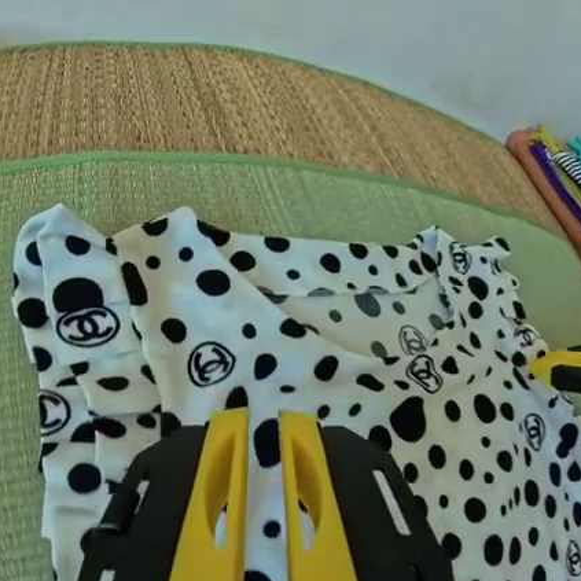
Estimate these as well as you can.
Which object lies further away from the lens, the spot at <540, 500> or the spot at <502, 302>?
spot at <502, 302>
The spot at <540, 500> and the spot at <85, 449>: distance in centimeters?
44.0
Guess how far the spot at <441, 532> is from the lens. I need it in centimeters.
26.4
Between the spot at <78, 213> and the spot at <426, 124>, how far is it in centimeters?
65.2
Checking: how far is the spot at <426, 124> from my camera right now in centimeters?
72.6
